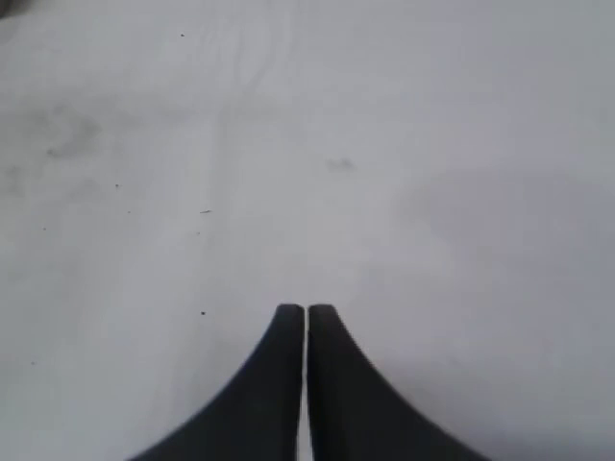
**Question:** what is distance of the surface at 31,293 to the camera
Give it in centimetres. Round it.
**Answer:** 20 centimetres, roughly.

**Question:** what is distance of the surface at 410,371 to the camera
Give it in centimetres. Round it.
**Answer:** 17 centimetres, roughly.

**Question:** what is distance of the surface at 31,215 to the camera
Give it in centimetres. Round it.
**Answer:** 22 centimetres, roughly.

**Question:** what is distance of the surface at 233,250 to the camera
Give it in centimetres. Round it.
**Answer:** 20 centimetres, roughly.

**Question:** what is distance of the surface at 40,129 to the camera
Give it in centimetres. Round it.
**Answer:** 25 centimetres, roughly.

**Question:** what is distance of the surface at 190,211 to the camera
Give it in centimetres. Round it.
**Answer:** 22 centimetres, roughly.

